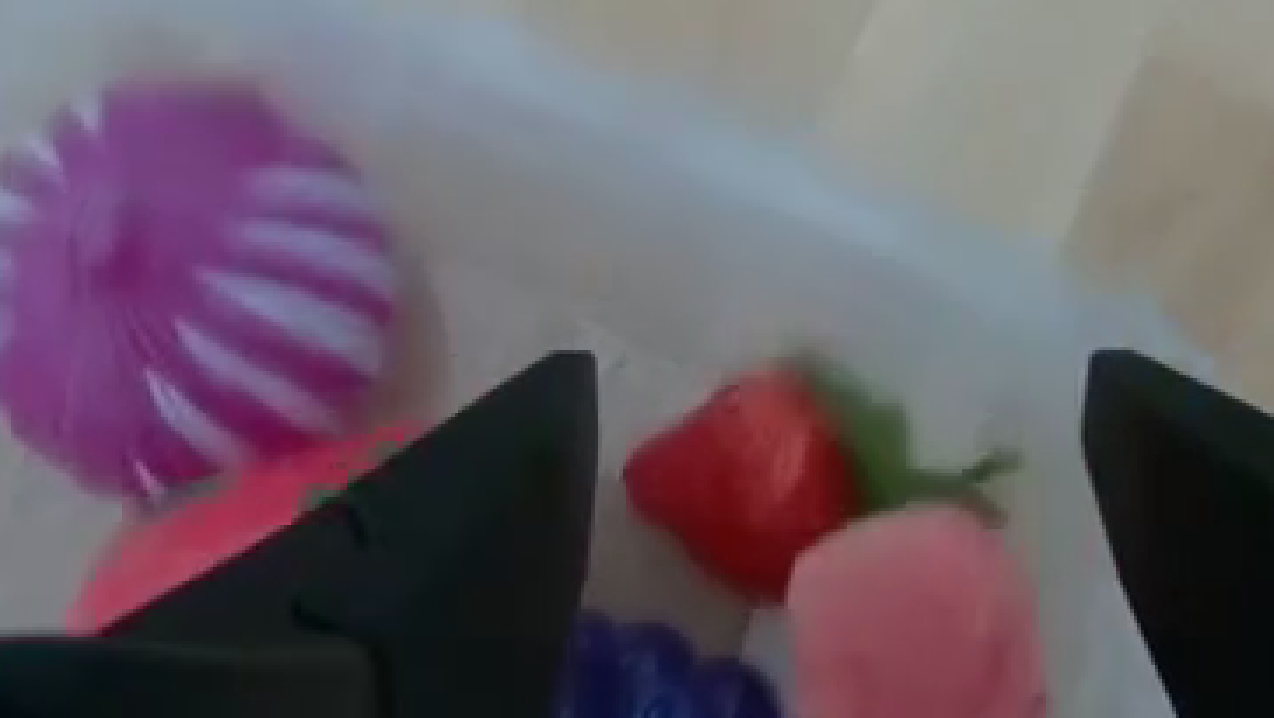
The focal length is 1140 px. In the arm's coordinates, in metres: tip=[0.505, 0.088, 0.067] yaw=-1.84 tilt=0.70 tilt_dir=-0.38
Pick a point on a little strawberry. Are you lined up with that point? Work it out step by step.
Little strawberry: pixel (754, 474)
Going straight down, the gripper lands at: (798, 464)
Offset right in the picture ≈ -0.005 m
Offset up in the picture ≈ 0.000 m
Picture right, in the arm's axes = (cos(yaw), sin(yaw)) = (cos(-1.84), sin(-1.84)) = (-0.266, -0.964)
Picture up, in the arm's axes = (-sin(yaw), cos(yaw)) = (0.964, -0.266)
Move = offset right · picture right + offset up · picture up = -0.005 · (-0.266, -0.964) + 0.000 · (0.964, -0.266) = (0.001, 0.005) m
New position = tip + move = (0.505, 0.088) + (0.001, 0.005) = (0.506, 0.093) m
Distance to move = √(0.001² + 0.005²) = 0.005 m
Lined up (within 0.02 m)? 0.005 < 0.02, so yes
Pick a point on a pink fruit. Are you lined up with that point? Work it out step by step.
Pink fruit: pixel (911, 646)
Going straight down, the gripper lands at: (798, 464)
Offset right in the picture ≈ 0.011 m
Offset up in the picture ≈ -0.022 m
Picture right, in the arm's axes = (cos(yaw), sin(yaw)) = (cos(-1.84), sin(-1.84)) = (-0.266, -0.964)
Picture up, in the arm's axes = (-sin(yaw), cos(yaw)) = (0.964, -0.266)
Move = offset right · picture right + offset up · picture up = 0.011 · (-0.266, -0.964) + (-0.022) · (0.964, -0.266) = (-0.024, -0.005) m
New position = tip + move = (0.505, 0.088) + (-0.024, -0.005) = (0.481, 0.083) m
Distance to move = √((-0.024)² + (-0.005)²) = 0.025 m
Lined up (within 0.02 m)? 0.025 ≥ 0.02, so no
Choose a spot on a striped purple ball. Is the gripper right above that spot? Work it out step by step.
Striped purple ball: pixel (183, 285)
Going straight down, the gripper lands at: (798, 464)
Offset right in the picture ≈ -0.074 m
Offset up in the picture ≈ 0.018 m
Picture right, in the arm's axes = (cos(yaw), sin(yaw)) = (cos(-1.84), sin(-1.84)) = (-0.266, -0.964)
Picture up, in the arm's axes = (-sin(yaw), cos(yaw)) = (0.964, -0.266)
Move = offset right · picture right + offset up · picture up = -0.074 · (-0.266, -0.964) + 0.018 · (0.964, -0.266) = (0.037, 0.067) m
New position = tip + move = (0.505, 0.088) + (0.037, 0.067) = (0.542, 0.155) m
Distance to move = √(0.037² + 0.067²) = 0.077 m
Lined up (within 0.02 m)? 0.077 ≥ 0.02, so no
